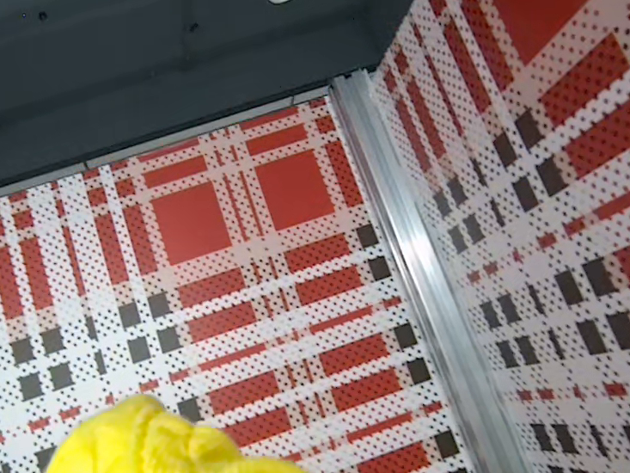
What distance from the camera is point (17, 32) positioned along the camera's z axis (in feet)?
10.243

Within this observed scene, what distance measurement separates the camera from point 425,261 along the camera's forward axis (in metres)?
0.608

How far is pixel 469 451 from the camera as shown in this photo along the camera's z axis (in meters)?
0.589

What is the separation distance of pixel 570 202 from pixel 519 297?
0.338ft

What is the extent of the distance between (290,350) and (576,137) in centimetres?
29.6

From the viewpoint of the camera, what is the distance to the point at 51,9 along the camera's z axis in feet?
10.164

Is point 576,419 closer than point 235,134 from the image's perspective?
Yes

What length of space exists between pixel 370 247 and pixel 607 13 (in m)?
0.306

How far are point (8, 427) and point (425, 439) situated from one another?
39.8 centimetres

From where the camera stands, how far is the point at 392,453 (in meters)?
0.574

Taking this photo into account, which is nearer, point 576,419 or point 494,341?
point 576,419

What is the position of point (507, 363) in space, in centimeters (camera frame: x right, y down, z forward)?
(15.9, 10.5, 55.3)

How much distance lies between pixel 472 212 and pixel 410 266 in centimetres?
9.2

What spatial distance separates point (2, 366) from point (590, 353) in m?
0.489

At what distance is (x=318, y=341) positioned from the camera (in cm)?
58.5

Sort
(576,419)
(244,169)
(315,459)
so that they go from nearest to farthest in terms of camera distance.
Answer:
(576,419), (315,459), (244,169)

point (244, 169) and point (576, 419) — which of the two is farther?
point (244, 169)

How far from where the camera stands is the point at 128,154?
1.946 feet

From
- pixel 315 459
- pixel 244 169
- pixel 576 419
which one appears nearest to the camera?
pixel 576 419

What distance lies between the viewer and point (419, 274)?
60.6cm

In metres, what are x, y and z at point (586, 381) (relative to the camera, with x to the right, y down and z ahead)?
(0.185, 0.098, 0.465)

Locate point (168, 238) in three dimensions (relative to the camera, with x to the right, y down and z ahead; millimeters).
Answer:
(-152, 2, 578)

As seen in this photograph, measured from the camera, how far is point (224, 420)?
21.41 inches
